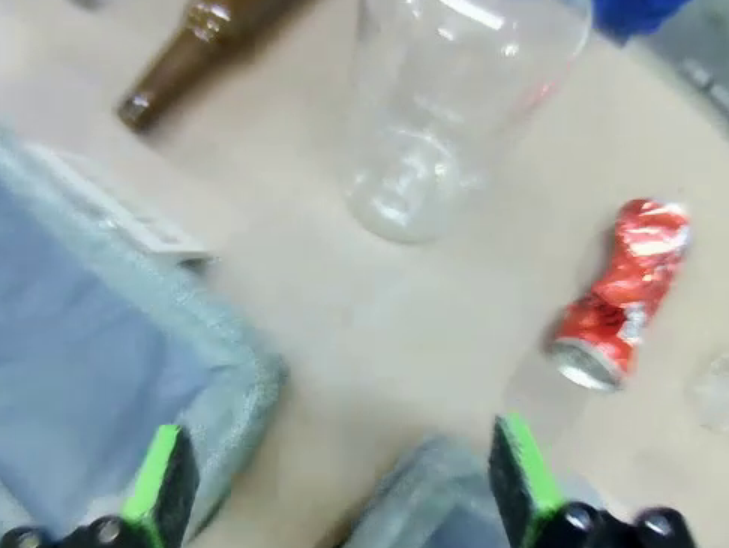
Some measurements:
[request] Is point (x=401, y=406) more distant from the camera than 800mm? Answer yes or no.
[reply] no
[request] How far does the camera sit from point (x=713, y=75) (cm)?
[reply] Somewhere near 129cm.
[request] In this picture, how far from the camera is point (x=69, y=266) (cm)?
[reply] Point (x=69, y=266) sits about 31cm away.
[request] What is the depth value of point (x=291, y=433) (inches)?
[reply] The camera is 12in from point (x=291, y=433).
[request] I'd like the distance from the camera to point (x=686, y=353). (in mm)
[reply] It's roughly 341mm from the lens.
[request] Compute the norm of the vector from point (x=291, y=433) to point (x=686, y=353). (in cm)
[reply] I'd say 28cm.
